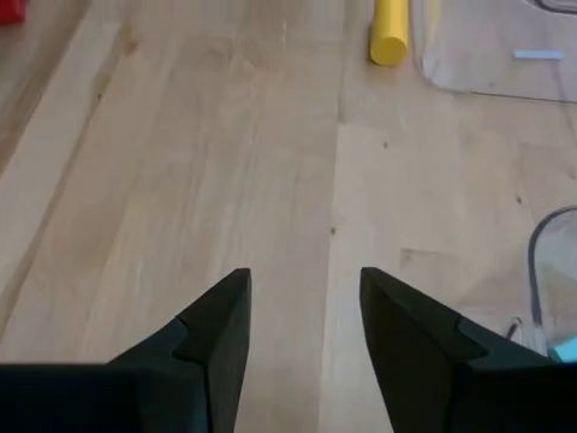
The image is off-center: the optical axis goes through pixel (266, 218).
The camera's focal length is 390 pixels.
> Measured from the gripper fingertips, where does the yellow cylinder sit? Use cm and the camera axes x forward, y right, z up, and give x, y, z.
(20.6, 8.8, 17.3)
